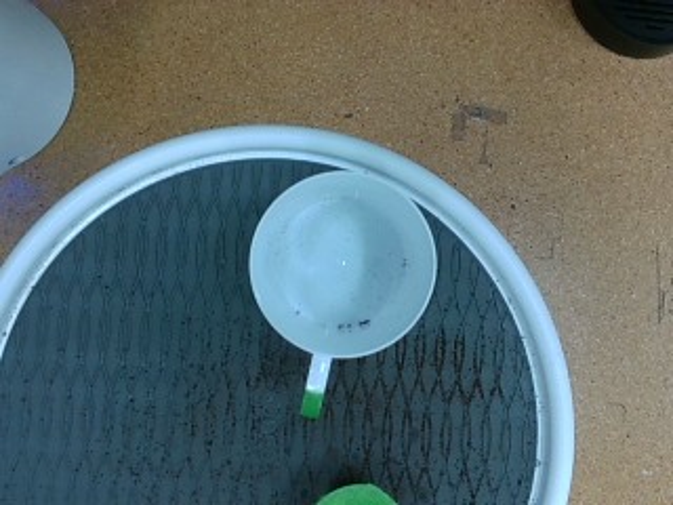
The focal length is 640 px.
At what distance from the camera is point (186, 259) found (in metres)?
0.324

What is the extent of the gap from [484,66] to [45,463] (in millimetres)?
412

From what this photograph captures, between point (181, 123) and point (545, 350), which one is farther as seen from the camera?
point (181, 123)

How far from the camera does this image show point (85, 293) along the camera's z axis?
0.320 metres

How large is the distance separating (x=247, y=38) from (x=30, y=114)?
0.171m

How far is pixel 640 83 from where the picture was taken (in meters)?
0.521

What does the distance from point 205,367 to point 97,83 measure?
0.290 m

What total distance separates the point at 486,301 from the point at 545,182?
221 millimetres

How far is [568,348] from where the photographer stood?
1.651ft

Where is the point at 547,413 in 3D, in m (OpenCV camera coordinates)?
(0.099, 0.080, 0.320)

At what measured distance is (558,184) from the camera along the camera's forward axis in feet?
1.682

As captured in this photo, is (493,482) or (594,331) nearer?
(493,482)

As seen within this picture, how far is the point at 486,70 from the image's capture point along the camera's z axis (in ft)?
1.697

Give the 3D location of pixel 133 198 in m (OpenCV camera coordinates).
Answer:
(-0.106, -0.026, 0.322)

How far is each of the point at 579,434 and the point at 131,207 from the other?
0.373m

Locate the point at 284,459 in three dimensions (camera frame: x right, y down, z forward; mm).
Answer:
(-31, 104, 322)

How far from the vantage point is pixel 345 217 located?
0.312m

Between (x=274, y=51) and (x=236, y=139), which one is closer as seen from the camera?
(x=236, y=139)

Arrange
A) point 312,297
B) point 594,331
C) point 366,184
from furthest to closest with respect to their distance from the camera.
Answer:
1. point 594,331
2. point 312,297
3. point 366,184

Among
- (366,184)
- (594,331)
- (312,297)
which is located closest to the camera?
(366,184)

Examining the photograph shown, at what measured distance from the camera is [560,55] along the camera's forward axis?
52.0cm

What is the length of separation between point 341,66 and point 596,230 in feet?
0.786

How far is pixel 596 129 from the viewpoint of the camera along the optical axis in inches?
20.36
